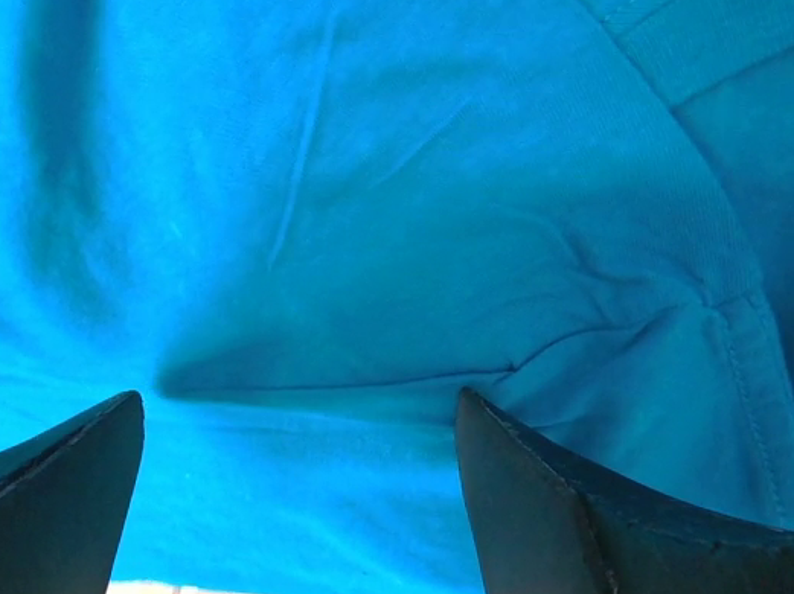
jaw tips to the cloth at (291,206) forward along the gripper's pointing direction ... 0.9 in
